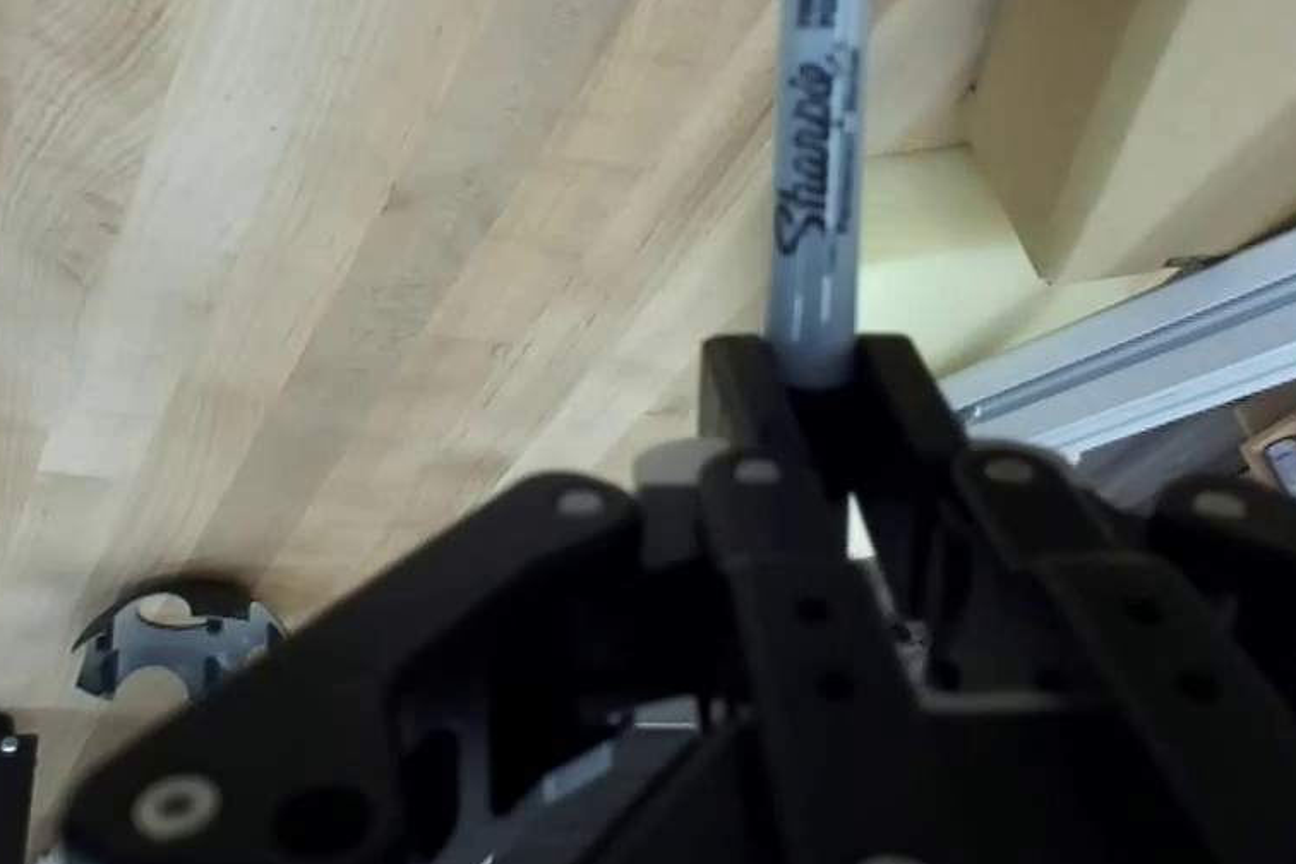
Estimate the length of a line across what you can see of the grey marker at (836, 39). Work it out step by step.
True size ≈ 1.0 cm
Edges: (782, 37), (866, 41)
Apparent size = sqrt((866 - 782)^2 + (41 - 37)^2) = 84 px
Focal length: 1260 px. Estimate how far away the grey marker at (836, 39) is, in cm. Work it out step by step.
Distance from the camera = focal length * true size / apparent size = 1260 * 1.0 / 84 = 15.0 cm
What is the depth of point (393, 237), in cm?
49.3
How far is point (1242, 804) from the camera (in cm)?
7.5
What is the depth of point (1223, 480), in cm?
12.2
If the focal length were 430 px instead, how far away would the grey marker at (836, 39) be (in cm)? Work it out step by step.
Distance from the camera = focal length * true size / apparent size = 430 * 1.0 / 84 = 5.1 cm
